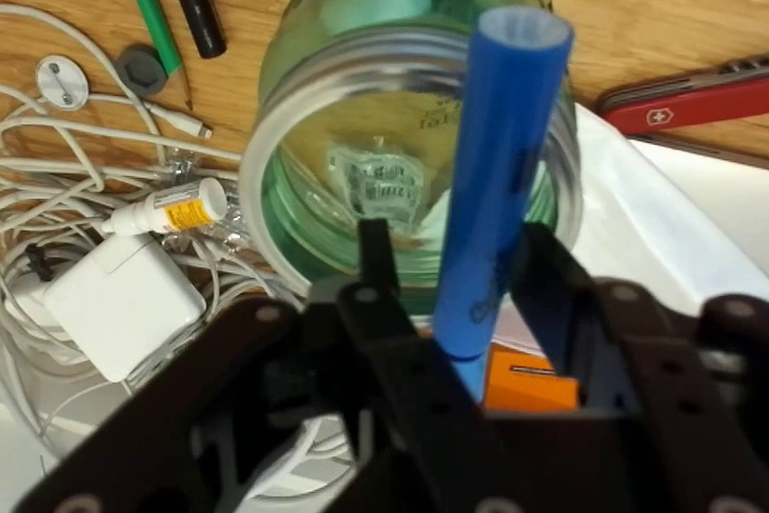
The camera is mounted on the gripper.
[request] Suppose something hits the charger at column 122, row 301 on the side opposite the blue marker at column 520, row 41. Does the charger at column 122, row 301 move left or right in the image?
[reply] Right
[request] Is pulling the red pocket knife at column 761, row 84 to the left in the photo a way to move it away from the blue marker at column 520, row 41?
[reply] No
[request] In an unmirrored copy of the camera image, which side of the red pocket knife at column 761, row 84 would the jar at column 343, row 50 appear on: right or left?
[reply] Left
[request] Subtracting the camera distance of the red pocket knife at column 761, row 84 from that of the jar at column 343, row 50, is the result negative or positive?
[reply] Negative
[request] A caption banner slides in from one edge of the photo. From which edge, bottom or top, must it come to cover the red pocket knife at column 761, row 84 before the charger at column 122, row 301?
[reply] Top
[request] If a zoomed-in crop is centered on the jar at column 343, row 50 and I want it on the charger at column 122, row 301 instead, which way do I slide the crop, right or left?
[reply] Left
